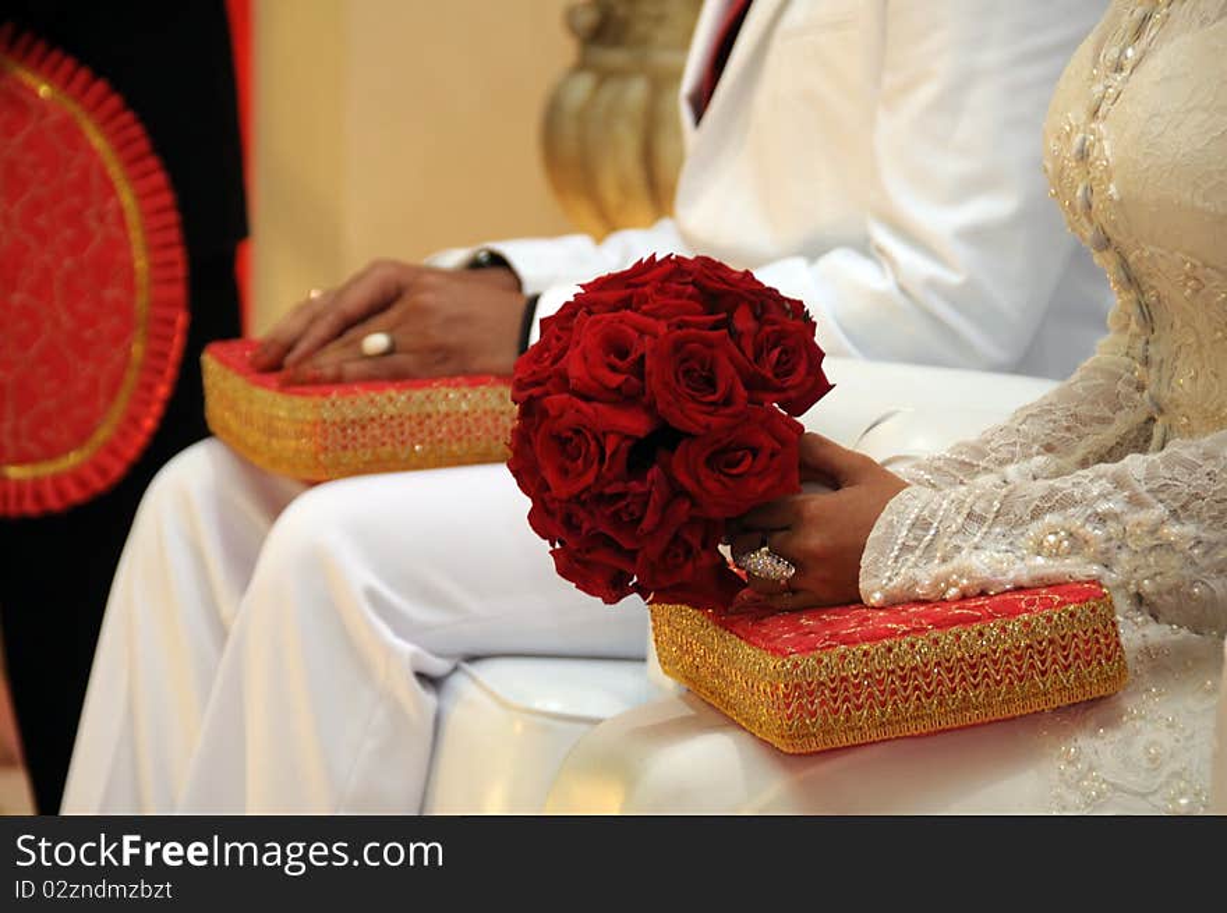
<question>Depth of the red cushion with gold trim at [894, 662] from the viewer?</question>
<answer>63 inches.</answer>
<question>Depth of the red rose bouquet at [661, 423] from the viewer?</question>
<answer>65 inches.</answer>
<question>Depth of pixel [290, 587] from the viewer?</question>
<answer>87 inches.</answer>
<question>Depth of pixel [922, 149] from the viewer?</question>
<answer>90 inches.</answer>
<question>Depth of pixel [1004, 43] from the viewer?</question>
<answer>89 inches.</answer>
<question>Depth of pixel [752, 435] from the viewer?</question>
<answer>65 inches.</answer>
